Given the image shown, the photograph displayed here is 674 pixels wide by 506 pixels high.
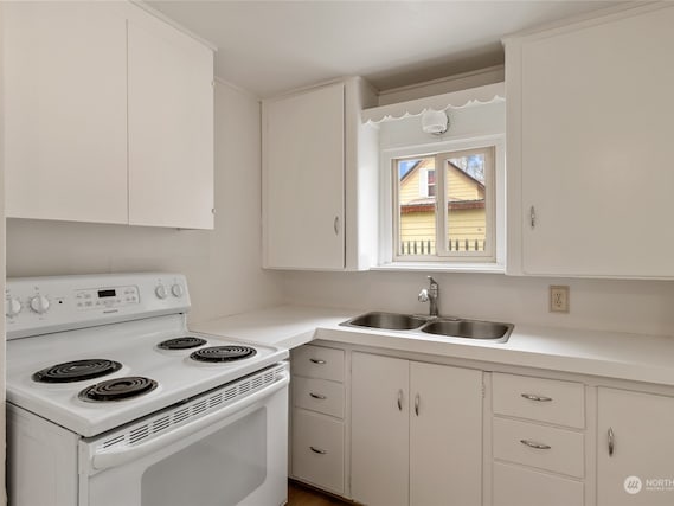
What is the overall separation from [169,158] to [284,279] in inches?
51.1

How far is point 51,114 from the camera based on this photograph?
3.94ft

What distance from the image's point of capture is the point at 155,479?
1003 millimetres

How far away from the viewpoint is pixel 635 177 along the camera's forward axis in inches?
60.7

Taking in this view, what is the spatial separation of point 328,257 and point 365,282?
343 millimetres

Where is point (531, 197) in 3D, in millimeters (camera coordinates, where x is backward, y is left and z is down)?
(-1731, -879, -253)

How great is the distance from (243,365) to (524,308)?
4.83ft

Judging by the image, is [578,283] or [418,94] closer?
[578,283]

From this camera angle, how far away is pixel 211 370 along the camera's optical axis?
1208mm

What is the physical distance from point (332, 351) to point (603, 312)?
4.27ft

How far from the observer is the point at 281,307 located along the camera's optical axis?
101 inches

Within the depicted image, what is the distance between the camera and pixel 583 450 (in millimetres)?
1391

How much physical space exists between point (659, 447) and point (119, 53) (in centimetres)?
236

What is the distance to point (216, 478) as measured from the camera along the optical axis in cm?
117

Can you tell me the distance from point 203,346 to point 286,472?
586 millimetres

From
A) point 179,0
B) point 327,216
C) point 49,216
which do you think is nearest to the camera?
point 49,216

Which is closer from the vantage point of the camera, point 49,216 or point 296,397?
point 49,216

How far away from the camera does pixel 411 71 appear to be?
2110 mm

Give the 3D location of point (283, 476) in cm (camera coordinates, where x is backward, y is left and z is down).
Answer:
(-145, 20, 86)

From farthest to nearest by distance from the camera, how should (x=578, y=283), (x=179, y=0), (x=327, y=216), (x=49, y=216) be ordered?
(x=327, y=216) > (x=578, y=283) > (x=179, y=0) > (x=49, y=216)

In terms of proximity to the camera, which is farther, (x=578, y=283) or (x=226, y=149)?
(x=226, y=149)

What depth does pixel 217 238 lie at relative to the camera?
2.19m

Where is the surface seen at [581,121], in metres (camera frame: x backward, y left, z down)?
(-1.62, -1.03, -0.56)
